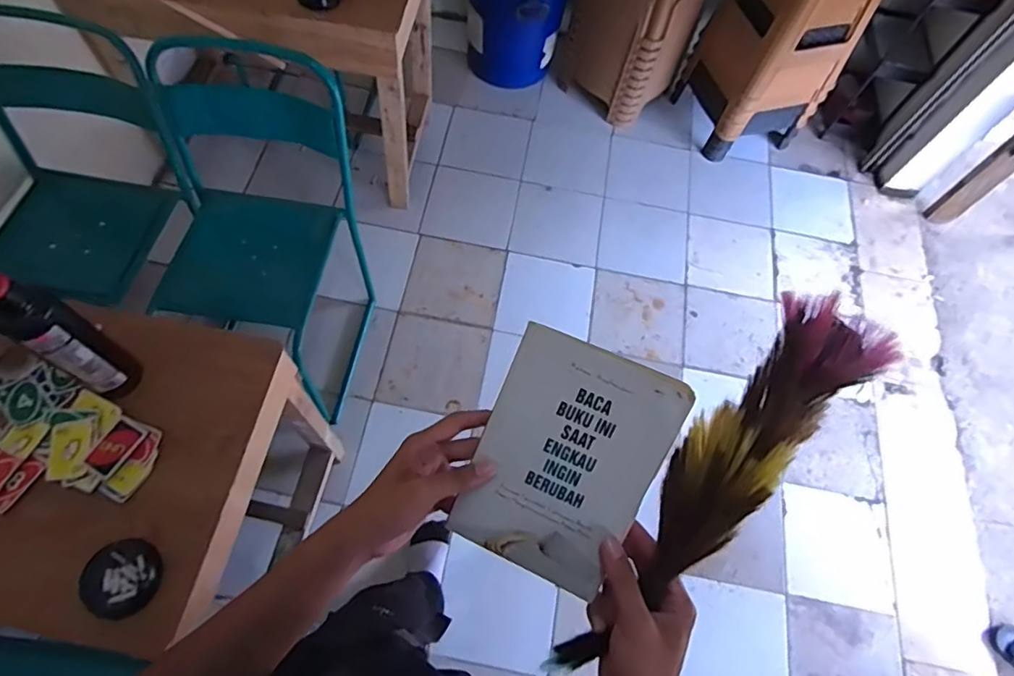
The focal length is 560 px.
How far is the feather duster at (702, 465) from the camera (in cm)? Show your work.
Edges: (860, 324), (541, 667)
Physical size ~ 37.0 cm
Apparent size = sqrt((860 - 541)**2 + (667 - 324)**2) = 468 px
Distance from the camera = focal length * physical size / apparent size = 560 * 37.0 / 468 = 44.3 cm
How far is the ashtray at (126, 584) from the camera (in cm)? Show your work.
Edges: (78, 579), (161, 579)
Physical size ~ 11.3 cm
Apparent size = 161 - 78 = 83 px
Distance from the camera = focal length * physical size / apparent size = 560 * 11.3 / 83 = 76.2 cm
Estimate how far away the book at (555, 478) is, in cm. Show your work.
Edges: (616, 354), (510, 563)
Physical size ~ 19.0 cm
Apparent size = sqrt((616 - 510)**2 + (563 - 354)**2) = 234 px
Distance from the camera = focal length * physical size / apparent size = 560 * 19.0 / 234 = 45.5 cm
